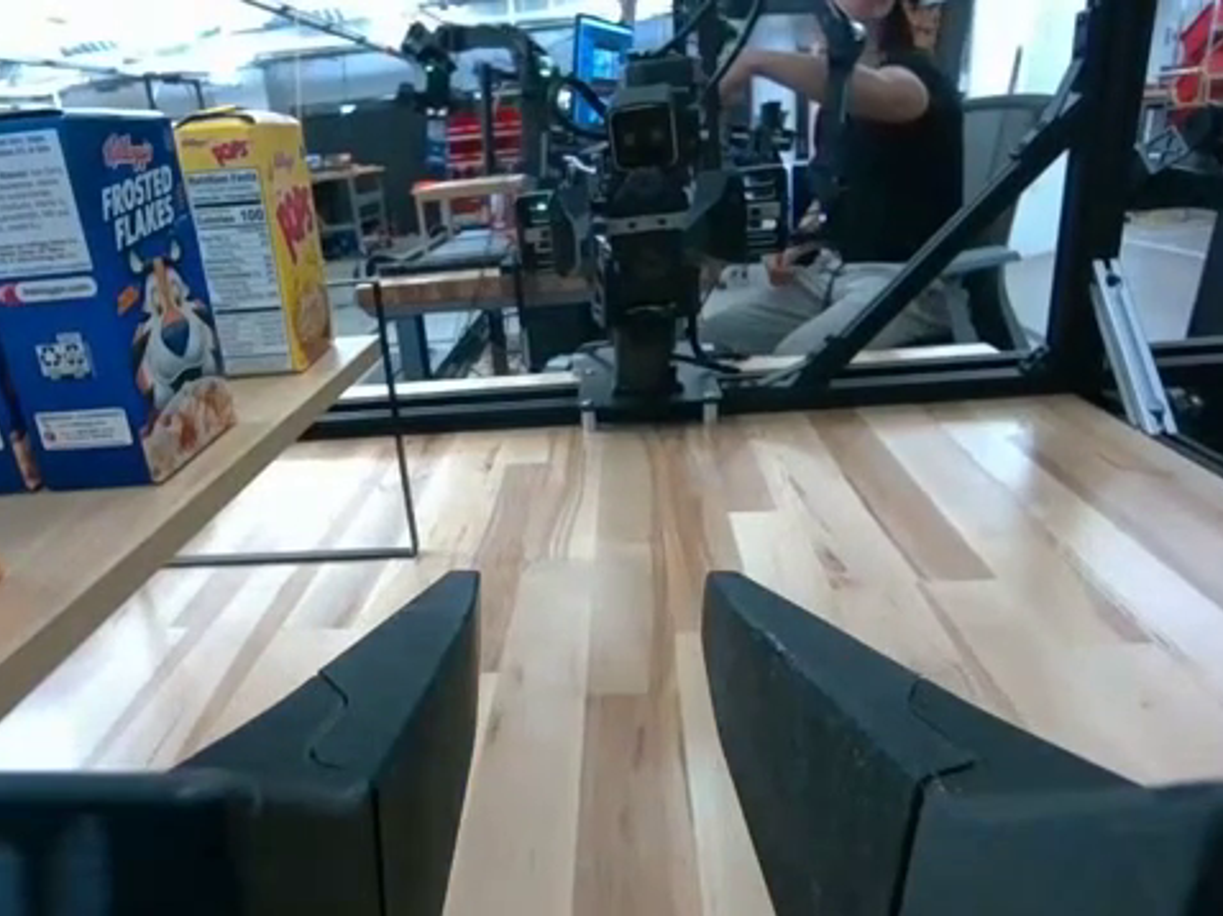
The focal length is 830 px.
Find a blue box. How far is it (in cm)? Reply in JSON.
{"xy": [70, 190], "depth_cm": 24.9}
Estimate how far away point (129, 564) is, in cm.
23.9
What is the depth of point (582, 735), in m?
0.365
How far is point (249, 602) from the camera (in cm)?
51.1
